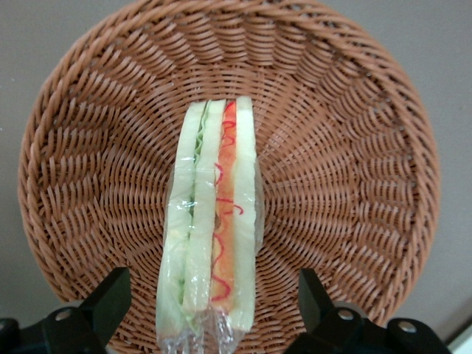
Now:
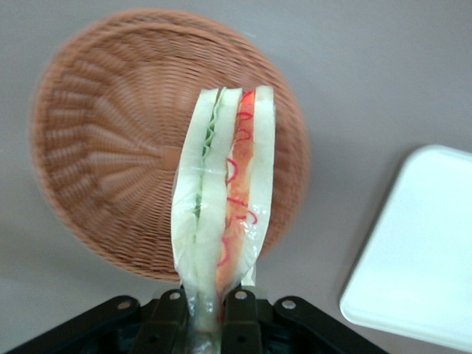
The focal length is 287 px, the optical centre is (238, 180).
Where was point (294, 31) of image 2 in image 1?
[439, 110]
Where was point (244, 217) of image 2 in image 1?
moved
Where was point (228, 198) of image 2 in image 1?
moved
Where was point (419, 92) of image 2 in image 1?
out of view
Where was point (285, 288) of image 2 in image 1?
out of view
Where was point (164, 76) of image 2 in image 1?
[264, 93]
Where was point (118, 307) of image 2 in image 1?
on the gripper
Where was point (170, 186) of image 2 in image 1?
hidden
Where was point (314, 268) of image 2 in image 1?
out of view
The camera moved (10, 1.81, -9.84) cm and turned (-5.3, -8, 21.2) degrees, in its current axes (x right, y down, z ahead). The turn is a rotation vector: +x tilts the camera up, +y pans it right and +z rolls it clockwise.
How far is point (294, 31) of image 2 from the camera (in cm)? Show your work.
Match in image 1: (439, 110)
Lens distortion: small
Corrected for the turn = (439, 110) rotated by (5.3, 8, -21.2) degrees = (463, -16)
Shift in x = 463 − 294 = 169 px
Pixels from centre = 463 − 238 = 225 px
Depth = (focal length × move right − pixels from centre × move ahead) / shift = (287 × 10 − 225 × (-9.84)) / 169 = (2870 − (-2214)) / 169 = 5084 / 169 = 30.1 cm
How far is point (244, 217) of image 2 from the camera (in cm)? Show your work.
Match in image 1: it moved, so can't triangulate
Depth ≈ 13.1 cm
